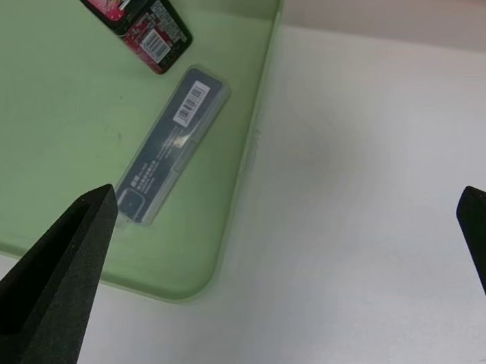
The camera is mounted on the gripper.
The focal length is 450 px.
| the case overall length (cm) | 12.3 |
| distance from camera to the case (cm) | 33.2 |
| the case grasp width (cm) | 3.6 |
